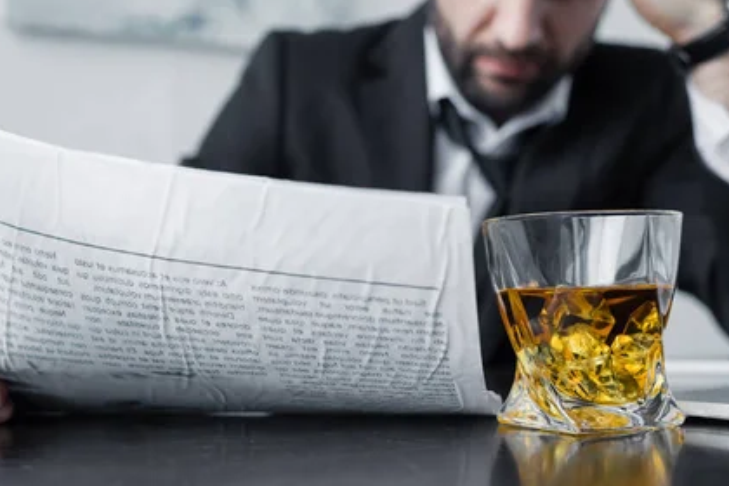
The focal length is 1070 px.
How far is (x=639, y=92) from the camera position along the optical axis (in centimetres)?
167

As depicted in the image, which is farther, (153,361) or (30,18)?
(30,18)

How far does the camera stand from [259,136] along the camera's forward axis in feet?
5.39

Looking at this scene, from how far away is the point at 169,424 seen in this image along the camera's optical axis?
62cm

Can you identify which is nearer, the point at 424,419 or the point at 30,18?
the point at 424,419

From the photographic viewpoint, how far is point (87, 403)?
2.17 feet

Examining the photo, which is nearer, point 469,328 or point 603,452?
point 603,452

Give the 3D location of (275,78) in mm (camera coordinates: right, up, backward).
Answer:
(-140, 256, -1667)

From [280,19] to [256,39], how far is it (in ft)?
0.21

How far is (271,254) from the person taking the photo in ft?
1.83

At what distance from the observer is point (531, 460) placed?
45cm

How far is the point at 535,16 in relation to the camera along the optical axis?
1.54 meters

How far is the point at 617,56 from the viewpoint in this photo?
5.77 feet

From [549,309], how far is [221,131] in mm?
1206

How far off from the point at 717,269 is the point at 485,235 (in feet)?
3.32

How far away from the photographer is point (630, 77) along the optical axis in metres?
1.71

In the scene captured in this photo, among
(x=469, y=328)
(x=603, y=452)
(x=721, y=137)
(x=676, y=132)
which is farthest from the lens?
(x=676, y=132)

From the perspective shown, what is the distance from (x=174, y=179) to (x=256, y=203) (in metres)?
0.04

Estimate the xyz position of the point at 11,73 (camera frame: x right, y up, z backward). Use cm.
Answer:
(-60, 29, -182)

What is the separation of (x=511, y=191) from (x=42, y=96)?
854mm

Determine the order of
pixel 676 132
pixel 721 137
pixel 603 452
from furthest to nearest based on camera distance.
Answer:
pixel 676 132 → pixel 721 137 → pixel 603 452

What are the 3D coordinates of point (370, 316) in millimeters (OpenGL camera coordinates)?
(3, -39, -566)

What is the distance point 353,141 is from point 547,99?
1.01ft
